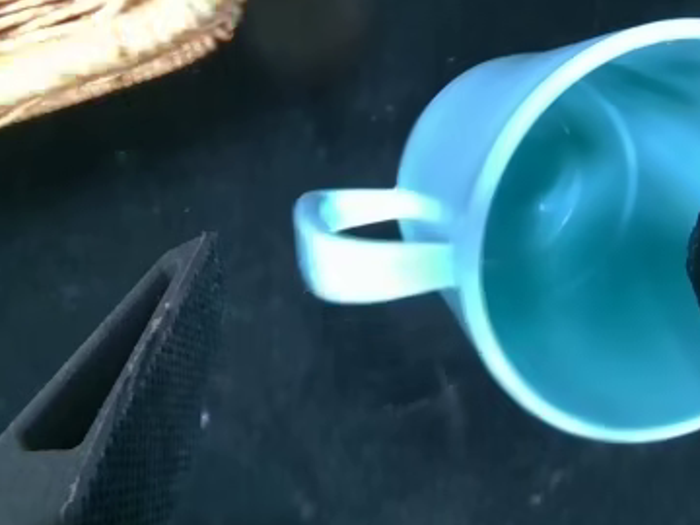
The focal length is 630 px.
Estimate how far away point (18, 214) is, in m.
0.17
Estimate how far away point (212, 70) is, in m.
0.17
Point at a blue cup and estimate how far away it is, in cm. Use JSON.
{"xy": [652, 230], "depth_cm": 16.0}
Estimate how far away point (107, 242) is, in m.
0.18
